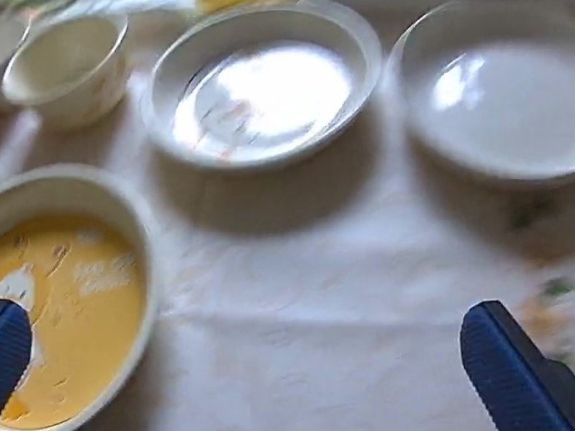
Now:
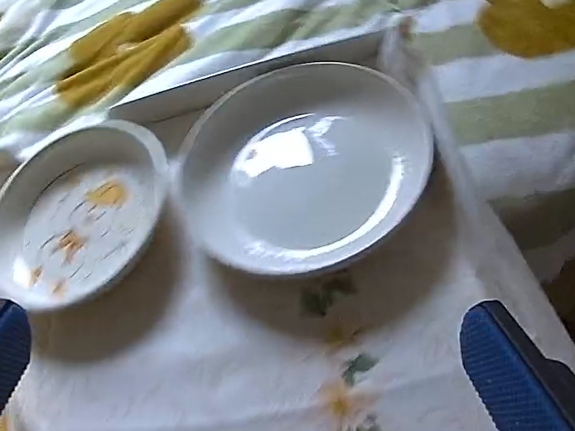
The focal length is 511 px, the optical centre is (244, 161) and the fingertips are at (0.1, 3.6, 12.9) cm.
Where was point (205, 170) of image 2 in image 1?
[414, 70]
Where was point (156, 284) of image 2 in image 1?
[346, 169]
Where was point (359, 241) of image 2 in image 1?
[569, 166]
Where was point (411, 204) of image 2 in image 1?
out of view
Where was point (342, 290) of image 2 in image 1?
[547, 211]
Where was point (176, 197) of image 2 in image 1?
[386, 86]
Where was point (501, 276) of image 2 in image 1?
out of view
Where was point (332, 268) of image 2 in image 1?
[548, 182]
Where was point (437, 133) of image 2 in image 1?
out of view
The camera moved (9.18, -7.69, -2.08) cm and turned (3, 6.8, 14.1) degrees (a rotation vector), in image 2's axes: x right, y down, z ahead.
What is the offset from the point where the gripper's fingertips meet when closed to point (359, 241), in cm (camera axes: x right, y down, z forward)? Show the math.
Same point in image 1: (569, 166)
Lens distortion: too large to triangulate
Estimated depth ≈ 31.6 cm
Right of the camera ≈ 7.3 cm
Down from the camera ≈ 5.1 cm
Offset = (right, down, depth) − fingertips = (7.3, 5.1, 31.6) − (0.1, 3.6, 12.9) = (7.2, 1.5, 18.7) cm
Between the fingers? no
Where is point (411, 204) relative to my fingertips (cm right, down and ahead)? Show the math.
Same point in image 1: out of view, so can't triangulate
Estimated depth ≈ 30.9 cm
Right of the camera ≈ 10.5 cm
Down from the camera ≈ 2.7 cm
Offset = (right, down, depth) − fingertips = (10.5, 2.7, 30.9) − (0.1, 3.6, 12.9) = (10.4, -0.9, 18.0) cm
Between the fingers? no
